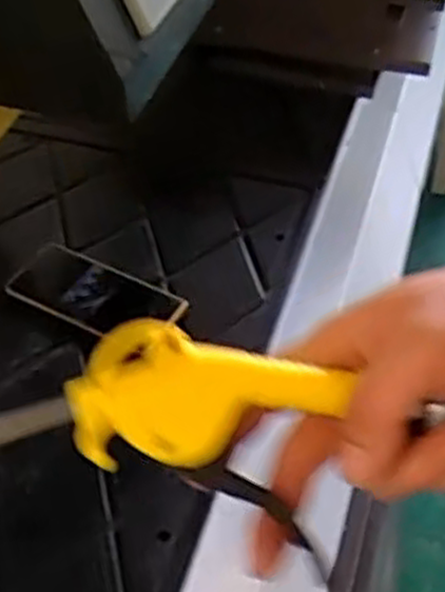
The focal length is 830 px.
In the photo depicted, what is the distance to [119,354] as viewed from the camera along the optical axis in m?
0.331

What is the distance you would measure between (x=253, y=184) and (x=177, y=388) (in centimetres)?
66.5

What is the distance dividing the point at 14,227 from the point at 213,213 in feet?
0.714

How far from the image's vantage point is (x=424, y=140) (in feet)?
4.003

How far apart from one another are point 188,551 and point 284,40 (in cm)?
63.6

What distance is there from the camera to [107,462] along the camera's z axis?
1.078 feet

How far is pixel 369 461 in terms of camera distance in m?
0.314

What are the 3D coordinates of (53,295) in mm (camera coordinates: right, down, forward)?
(-161, 1, 790)

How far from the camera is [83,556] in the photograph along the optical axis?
2.011 feet

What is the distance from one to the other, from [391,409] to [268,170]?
0.697 m

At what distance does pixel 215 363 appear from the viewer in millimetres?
326

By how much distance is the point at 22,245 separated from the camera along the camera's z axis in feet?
3.011

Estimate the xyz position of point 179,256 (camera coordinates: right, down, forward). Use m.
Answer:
(-0.047, -0.043, 0.918)

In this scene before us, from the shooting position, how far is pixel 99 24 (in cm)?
46.4

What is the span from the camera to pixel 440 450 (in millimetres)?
328

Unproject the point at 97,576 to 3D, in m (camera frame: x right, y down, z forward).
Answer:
(-0.093, 0.209, 0.603)
